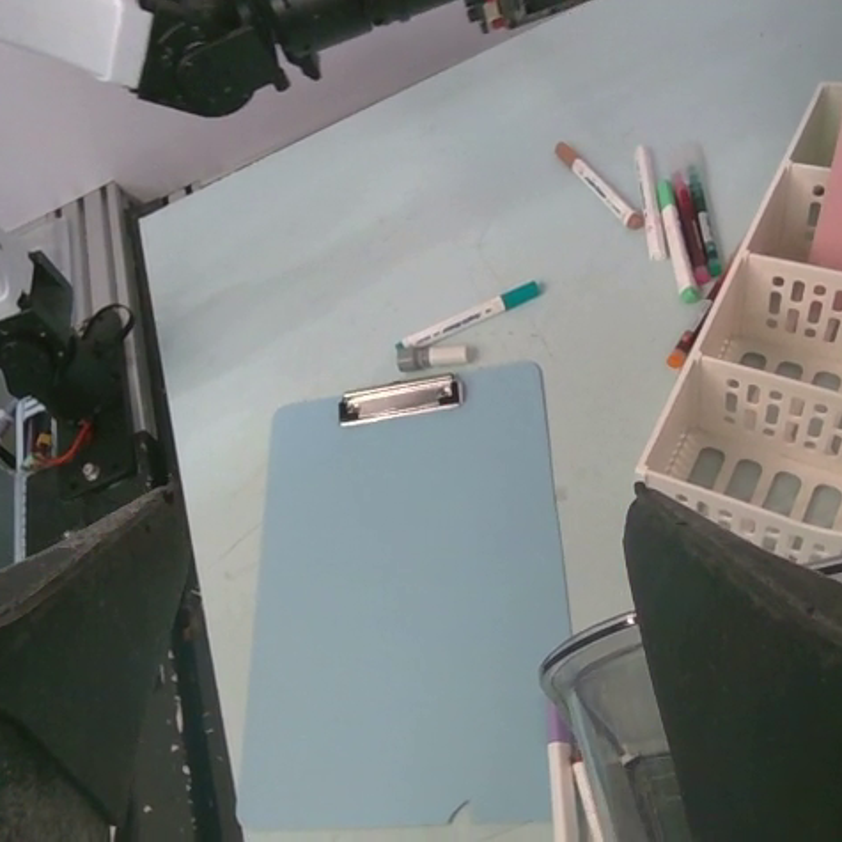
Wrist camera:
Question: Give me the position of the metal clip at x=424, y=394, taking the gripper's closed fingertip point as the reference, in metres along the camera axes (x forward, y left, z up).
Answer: (0.440, -0.011, 0.034)

